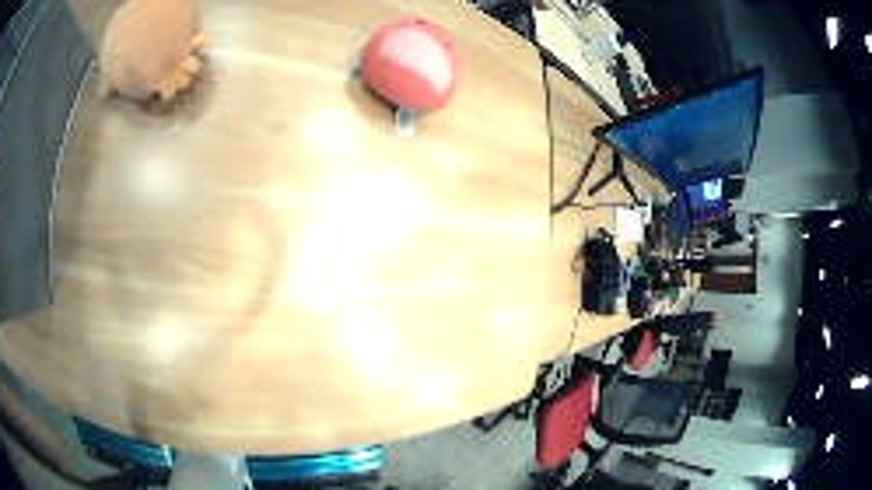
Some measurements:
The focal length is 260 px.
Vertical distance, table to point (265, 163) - 0.0 in
